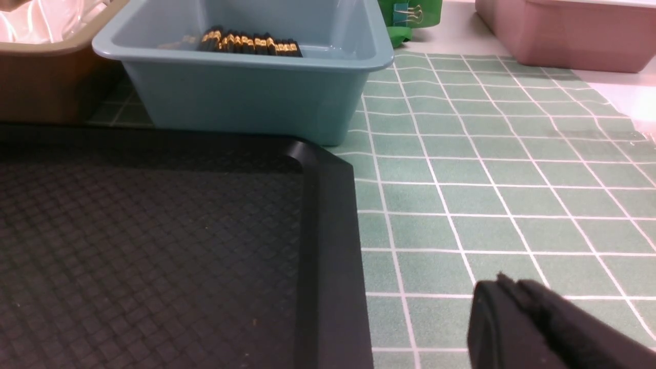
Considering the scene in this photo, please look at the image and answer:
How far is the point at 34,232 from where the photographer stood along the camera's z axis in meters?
0.31

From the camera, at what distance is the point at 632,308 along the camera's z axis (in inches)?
11.50

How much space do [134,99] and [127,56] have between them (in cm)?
13.7

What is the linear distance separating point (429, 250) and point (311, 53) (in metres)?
0.37

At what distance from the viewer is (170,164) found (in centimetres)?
37.5

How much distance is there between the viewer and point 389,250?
1.051 feet

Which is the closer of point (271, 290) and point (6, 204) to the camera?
point (271, 290)

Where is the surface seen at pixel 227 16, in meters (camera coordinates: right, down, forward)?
(-0.140, -0.225, 0.594)

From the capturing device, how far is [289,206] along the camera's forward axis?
34.3 centimetres

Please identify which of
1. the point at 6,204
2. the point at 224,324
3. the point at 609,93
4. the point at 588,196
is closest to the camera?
the point at 224,324

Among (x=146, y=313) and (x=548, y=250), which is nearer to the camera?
(x=146, y=313)

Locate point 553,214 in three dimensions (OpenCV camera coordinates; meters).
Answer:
(0.167, 0.017, 0.362)

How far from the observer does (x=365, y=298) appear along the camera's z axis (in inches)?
9.62

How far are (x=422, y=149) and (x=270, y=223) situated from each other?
17.3 cm

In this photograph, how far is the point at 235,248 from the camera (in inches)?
12.05

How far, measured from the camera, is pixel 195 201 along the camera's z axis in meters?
0.34

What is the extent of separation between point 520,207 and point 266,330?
0.22m

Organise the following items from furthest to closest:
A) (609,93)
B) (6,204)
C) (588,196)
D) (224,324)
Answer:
(609,93) → (588,196) → (6,204) → (224,324)

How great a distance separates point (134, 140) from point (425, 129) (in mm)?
266

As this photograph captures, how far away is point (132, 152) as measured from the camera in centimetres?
38.5

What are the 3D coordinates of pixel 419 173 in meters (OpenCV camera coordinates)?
(0.070, -0.017, 0.398)

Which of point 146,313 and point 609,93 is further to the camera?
point 609,93

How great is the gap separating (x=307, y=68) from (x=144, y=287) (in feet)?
0.62
